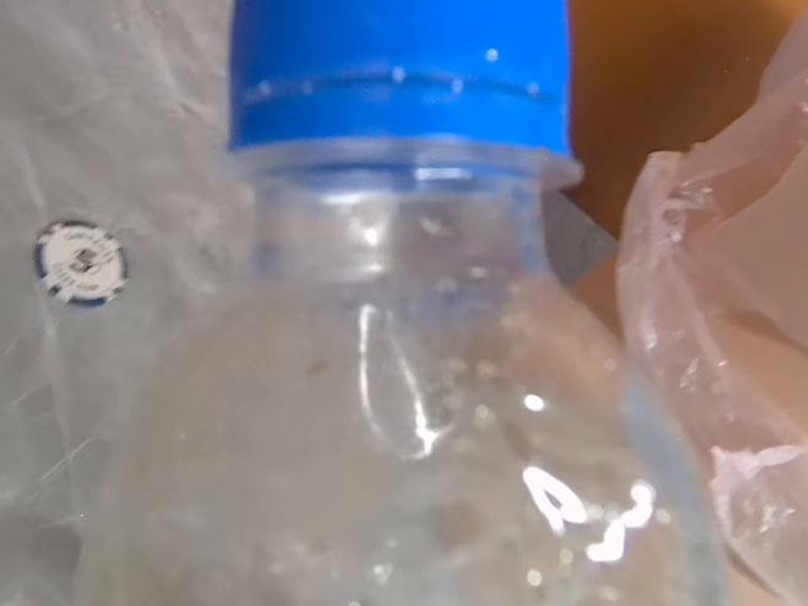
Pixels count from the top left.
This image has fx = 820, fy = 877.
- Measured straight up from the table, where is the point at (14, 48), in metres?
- ~0.000 m.
